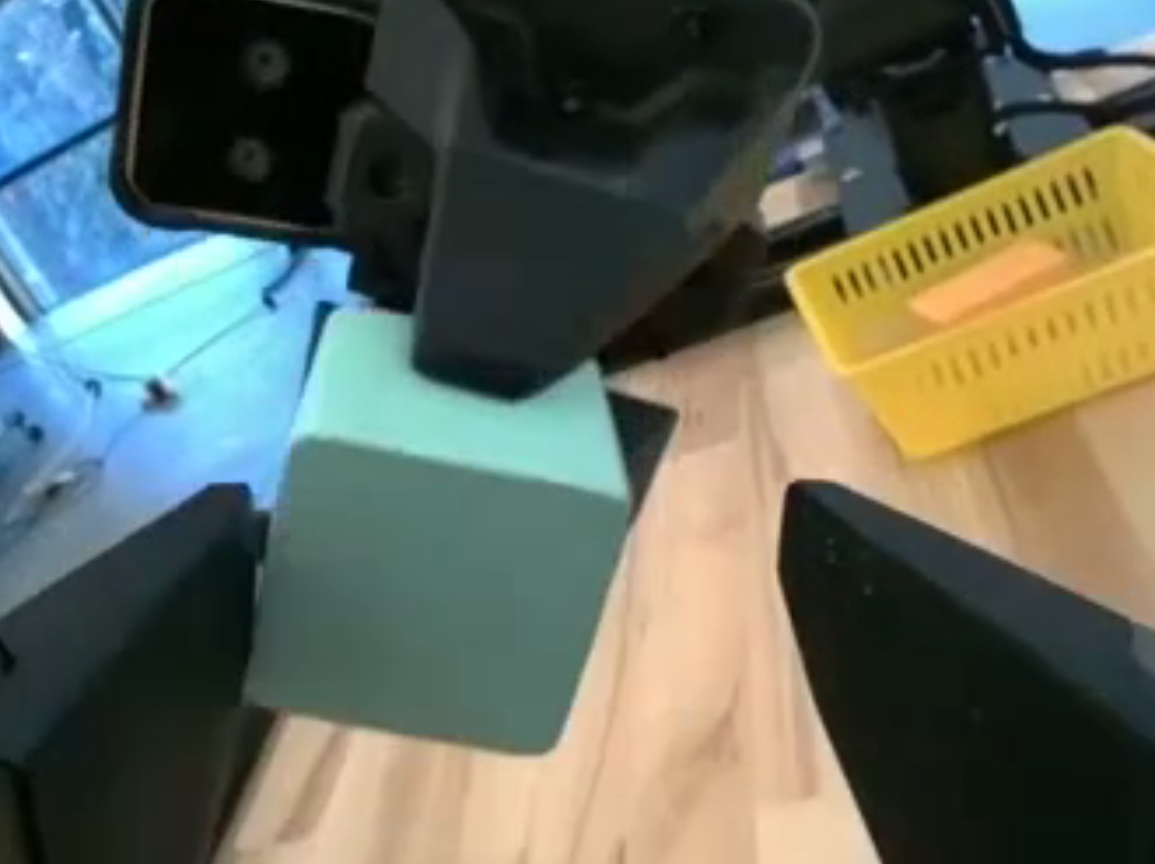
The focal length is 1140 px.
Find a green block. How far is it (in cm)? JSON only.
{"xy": [453, 491], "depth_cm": 9.5}
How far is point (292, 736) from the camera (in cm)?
50.6
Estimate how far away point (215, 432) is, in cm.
357.0
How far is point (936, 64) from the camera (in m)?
0.55
